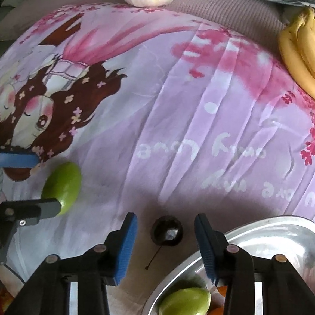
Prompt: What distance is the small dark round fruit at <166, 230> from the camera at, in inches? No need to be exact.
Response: 5 inches

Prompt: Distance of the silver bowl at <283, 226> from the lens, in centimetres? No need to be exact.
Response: 12 centimetres

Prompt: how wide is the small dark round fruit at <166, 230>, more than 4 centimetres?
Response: No

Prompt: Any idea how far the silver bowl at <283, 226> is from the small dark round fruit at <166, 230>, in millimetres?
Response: 107 millimetres

